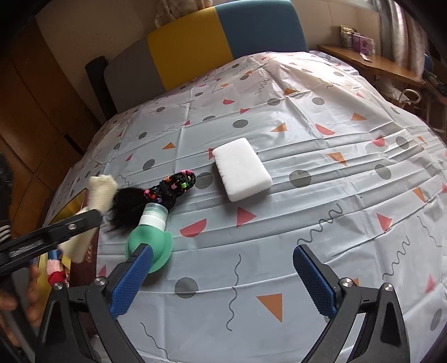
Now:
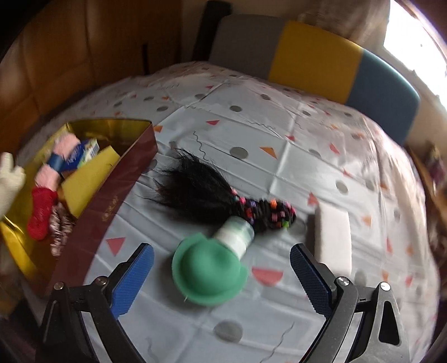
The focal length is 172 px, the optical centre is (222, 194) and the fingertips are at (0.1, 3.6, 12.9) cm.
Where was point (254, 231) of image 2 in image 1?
[164, 205]
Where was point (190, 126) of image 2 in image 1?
[117, 172]
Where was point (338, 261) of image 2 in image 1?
[249, 180]
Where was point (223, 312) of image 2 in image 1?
[175, 274]
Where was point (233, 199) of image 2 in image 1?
[143, 195]
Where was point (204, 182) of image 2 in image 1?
[125, 200]
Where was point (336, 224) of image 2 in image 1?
[233, 155]
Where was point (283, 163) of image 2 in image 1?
[181, 146]
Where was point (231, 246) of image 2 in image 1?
[147, 223]
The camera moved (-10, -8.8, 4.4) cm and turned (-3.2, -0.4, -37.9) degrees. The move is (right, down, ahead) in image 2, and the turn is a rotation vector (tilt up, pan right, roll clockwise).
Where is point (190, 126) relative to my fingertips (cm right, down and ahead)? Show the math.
Match in image 1: (117, 172)
Lens distortion: too large to triangulate
Estimated depth: about 31.3 cm
Right of the camera: about -6.2 cm
Down from the camera: about -13.2 cm
From the fingertips = (right, down, depth) - fingertips = (-6.2, -13.2, 31.3) - (0.1, 3.6, 12.9) = (-6.3, -16.8, 18.4) cm
Is that point where the fingertips would close? no
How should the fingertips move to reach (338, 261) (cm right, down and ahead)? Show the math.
Match in image 1: (249, 180)
Lens distortion: too large to triangulate
Estimated depth: about 16.3 cm
Right of the camera: about 14.2 cm
Down from the camera: about 8.2 cm
From the fingertips = (right, down, depth) - fingertips = (14.2, 8.2, 16.3) - (0.1, 3.6, 12.9) = (14.1, 4.6, 3.4) cm
Is that point where the fingertips would close? no
